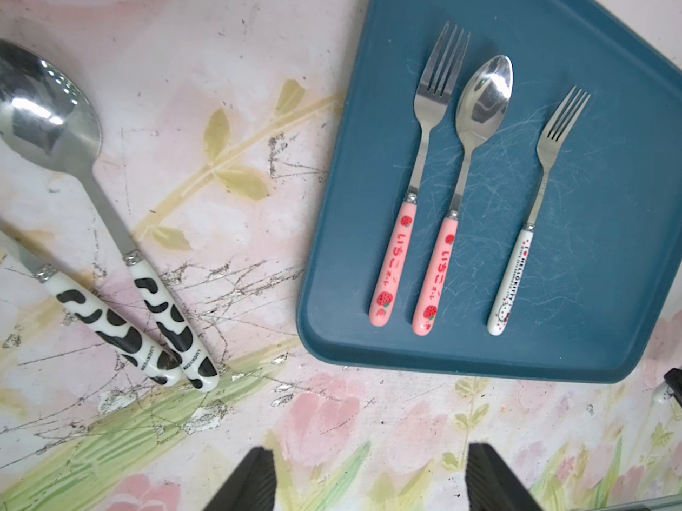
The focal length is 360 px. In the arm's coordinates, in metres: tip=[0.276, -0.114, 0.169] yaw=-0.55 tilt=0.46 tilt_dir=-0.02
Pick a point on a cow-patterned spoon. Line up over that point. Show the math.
Cow-patterned spoon: at (37, 110)
Going straight down, the gripper lands at: (277, 290)
Error right in the image ≈ -0.097 m
Error up in the image ≈ 0.093 m
Image right, in the arm's axes = (cos(yaw), sin(yaw)) = (cos(-0.55), sin(-0.55)) = (0.853, -0.523)
Image up, in the arm's axes = (-sin(yaw), cos(yaw)) = (0.523, 0.853)
Move = error right × image right + error up × image up = -0.097 × (0.853, -0.523) + 0.093 × (0.523, 0.853) = (-0.034, 0.130) m
Target = tip + move = (0.276, -0.114) + (-0.034, 0.130) = (0.242, 0.016) m
Distance to move = √((-0.034)² + 0.130²) = 0.134 m
Already lined up (within 0.02 m)? 0.134 ≥ 0.02, so no
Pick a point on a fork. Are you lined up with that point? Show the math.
Fork: at (440, 71)
Going straight down, the gripper lands at: (277, 290)
Error right in the image ≈ 0.104 m
Error up in the image ≈ 0.125 m
Image right, in the arm's axes = (cos(yaw), sin(yaw)) = (cos(-0.55), sin(-0.55)) = (0.853, -0.523)
Image up, in the arm's axes = (-sin(yaw), cos(yaw)) = (0.523, 0.853)
Move = error right × image right + error up × image up = 0.104 × (0.853, -0.523) + 0.125 × (0.523, 0.853) = (0.154, 0.052) m
Target = tip + move = (0.276, -0.114) + (0.154, 0.052) = (0.430, -0.062) m
Distance to move = √(0.154² + 0.052²) = 0.163 m
Lined up (within 0.02 m)? 0.163 ≥ 0.02, so no
